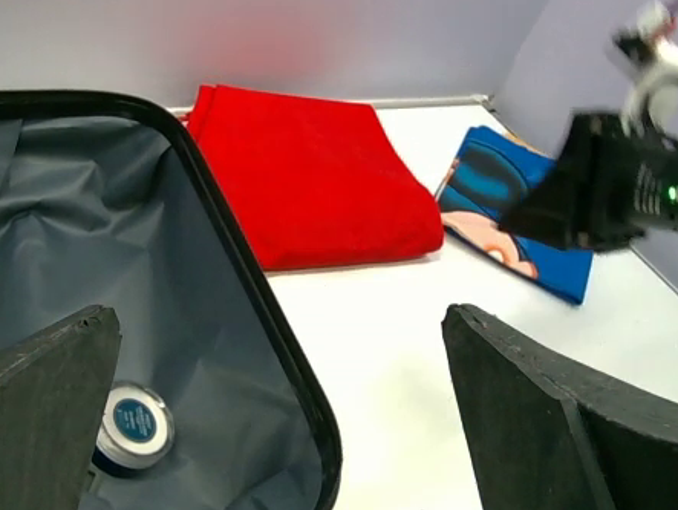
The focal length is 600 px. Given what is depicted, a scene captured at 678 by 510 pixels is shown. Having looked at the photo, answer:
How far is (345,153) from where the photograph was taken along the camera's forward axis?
721mm

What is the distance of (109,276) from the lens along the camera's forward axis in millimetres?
513

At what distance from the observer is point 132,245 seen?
545 millimetres

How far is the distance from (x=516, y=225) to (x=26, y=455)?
41.4 centimetres

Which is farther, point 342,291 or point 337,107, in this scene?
point 337,107

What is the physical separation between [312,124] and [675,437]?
2.323 feet

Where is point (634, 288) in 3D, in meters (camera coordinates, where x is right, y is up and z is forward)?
(0.374, -0.042, 0.779)

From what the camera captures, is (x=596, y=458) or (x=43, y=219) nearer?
(x=596, y=458)

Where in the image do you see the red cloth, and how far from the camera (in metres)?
(308, 178), 0.664 metres

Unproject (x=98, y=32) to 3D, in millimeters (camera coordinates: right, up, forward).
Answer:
(-261, 241, 629)

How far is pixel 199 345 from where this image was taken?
1.518ft

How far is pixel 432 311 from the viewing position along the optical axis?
2.089 feet

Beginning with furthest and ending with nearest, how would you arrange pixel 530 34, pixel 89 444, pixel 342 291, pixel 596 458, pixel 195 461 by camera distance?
1. pixel 530 34
2. pixel 342 291
3. pixel 195 461
4. pixel 89 444
5. pixel 596 458

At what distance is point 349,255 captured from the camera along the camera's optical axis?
0.626 m

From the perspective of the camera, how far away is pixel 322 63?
2.685 ft

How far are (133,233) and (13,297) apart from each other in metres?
0.126

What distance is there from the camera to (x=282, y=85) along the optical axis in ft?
2.664

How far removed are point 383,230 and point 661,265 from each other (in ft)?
1.522
